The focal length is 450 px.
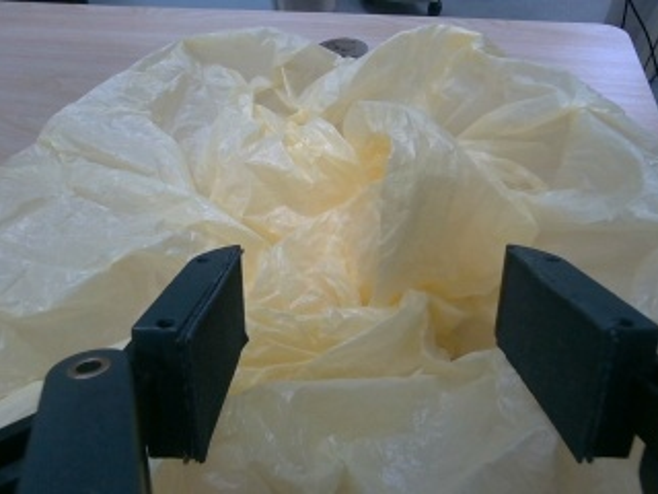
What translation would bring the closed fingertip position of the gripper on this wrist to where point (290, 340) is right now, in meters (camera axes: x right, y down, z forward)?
(-0.024, 0.028, 0.051)

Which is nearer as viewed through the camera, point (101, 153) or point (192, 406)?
point (192, 406)

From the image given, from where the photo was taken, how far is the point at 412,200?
161 millimetres

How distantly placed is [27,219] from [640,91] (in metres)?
0.393

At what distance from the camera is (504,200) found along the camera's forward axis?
0.162 meters

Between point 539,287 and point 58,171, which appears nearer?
point 539,287

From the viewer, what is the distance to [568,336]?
77 mm

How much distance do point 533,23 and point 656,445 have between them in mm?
445

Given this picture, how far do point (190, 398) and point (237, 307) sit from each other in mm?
31

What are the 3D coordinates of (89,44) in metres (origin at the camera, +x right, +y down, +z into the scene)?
(-0.245, -0.208, 0.457)

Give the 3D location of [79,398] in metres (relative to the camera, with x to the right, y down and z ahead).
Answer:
(-0.033, 0.020, 0.059)

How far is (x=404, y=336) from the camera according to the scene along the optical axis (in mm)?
163

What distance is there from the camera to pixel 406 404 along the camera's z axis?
13.5 centimetres

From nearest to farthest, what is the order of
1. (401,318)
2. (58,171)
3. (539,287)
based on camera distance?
(539,287), (401,318), (58,171)

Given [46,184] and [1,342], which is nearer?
[1,342]

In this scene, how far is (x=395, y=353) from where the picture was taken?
0.162 meters

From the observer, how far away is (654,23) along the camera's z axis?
1.197 m

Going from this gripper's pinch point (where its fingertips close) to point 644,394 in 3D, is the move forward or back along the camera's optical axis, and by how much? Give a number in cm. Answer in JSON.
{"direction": "back", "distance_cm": 4.5}

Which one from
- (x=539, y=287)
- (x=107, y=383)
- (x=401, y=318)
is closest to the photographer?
(x=107, y=383)

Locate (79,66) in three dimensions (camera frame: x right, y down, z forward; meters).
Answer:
(-0.236, -0.170, 0.422)

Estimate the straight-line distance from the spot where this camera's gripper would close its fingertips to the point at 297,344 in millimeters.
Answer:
63

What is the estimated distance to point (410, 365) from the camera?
0.163 meters

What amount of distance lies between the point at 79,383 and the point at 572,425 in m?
0.079

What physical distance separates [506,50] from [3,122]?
1.396 ft

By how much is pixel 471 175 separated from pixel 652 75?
4.940 ft

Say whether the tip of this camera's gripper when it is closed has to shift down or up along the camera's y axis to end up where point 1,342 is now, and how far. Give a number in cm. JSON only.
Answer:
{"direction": "down", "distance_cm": 2.1}

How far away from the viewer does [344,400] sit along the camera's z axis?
13.3 cm
